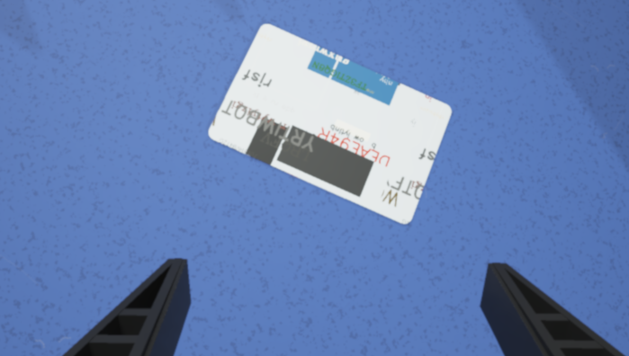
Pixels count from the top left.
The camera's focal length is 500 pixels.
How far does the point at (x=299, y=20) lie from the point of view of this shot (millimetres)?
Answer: 208
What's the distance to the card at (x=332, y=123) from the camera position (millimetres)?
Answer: 200
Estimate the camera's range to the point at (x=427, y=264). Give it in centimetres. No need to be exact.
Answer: 19
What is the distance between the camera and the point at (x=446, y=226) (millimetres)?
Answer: 199
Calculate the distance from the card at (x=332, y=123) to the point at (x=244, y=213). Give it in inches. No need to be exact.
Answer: 2
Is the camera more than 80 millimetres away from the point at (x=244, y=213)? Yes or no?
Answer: yes
